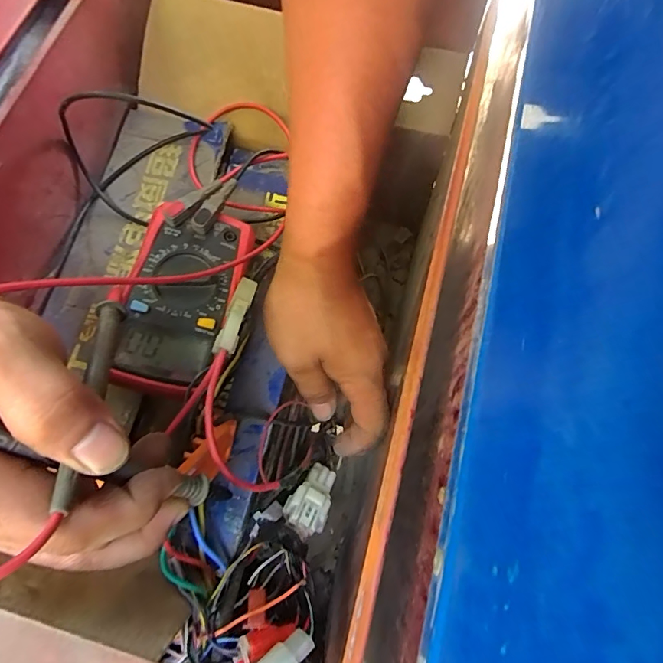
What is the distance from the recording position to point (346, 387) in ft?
0.92

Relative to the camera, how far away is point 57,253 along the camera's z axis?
12.96 inches

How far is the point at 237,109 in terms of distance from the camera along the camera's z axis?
34.9 cm

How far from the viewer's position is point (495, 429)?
126mm

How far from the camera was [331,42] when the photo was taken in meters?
0.22

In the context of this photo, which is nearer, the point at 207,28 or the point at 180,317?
the point at 180,317

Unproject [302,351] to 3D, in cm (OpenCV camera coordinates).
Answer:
(-1.8, 1.3, 27.1)

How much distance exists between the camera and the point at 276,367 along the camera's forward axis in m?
0.31

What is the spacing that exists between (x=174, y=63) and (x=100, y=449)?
32.0 cm

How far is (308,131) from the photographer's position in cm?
24.9

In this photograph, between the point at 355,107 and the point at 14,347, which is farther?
the point at 355,107

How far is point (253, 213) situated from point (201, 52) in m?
0.13

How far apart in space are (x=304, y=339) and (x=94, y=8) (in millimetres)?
282

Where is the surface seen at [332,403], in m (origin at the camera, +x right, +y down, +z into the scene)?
(0.001, 0.052, 0.316)

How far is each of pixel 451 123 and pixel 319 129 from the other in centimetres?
22.9

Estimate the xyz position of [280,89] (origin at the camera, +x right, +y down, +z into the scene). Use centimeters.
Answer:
(-3.9, -18.7, 33.8)

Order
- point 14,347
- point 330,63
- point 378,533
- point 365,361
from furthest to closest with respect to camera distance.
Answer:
point 365,361 > point 330,63 > point 378,533 > point 14,347

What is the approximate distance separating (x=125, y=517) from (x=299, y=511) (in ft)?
0.45

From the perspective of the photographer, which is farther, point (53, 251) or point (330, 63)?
point (53, 251)

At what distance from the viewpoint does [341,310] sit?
0.884 ft

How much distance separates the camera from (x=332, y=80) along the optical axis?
22.9 centimetres

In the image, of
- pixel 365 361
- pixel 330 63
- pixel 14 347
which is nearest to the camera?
pixel 14 347

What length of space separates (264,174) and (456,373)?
0.797ft
